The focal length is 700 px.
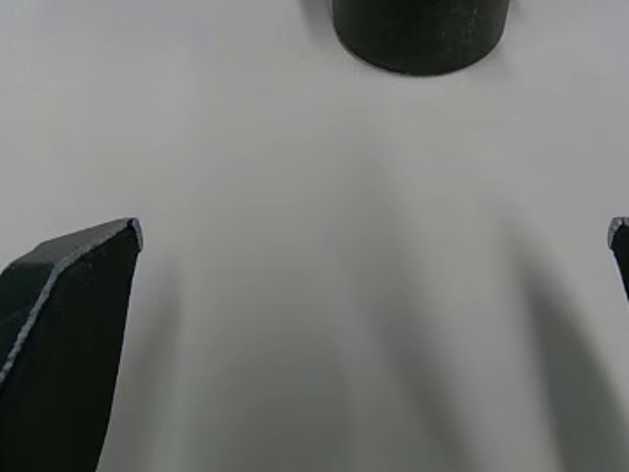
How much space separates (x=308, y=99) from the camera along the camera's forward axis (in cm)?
17.6

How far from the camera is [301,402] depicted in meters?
0.131

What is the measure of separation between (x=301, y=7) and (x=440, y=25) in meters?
0.049

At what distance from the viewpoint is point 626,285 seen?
3.81 inches

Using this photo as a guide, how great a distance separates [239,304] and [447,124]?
0.068 m

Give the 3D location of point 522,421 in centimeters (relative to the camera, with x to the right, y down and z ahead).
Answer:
(3.7, 3.3, 12.6)

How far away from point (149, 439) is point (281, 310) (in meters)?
0.034

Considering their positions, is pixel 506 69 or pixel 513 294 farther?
pixel 506 69

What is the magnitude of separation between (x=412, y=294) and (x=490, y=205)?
0.093ft

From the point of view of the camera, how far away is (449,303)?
14.0cm

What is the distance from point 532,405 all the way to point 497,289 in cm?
2.4

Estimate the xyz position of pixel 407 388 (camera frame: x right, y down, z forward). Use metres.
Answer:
(0.017, 0.028, 0.131)

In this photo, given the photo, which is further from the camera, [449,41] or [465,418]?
[449,41]

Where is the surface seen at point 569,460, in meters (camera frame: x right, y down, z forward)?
(0.045, 0.039, 0.122)

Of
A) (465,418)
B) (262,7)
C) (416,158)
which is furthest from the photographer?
(262,7)

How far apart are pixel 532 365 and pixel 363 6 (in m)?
0.094

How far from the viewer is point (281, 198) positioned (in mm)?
157

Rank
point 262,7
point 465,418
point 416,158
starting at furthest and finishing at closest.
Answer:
1. point 262,7
2. point 416,158
3. point 465,418

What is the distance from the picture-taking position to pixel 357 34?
180mm

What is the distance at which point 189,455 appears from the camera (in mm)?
127

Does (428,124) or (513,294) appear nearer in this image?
(513,294)

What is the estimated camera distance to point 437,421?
0.419 ft

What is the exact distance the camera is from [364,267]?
14.5 centimetres
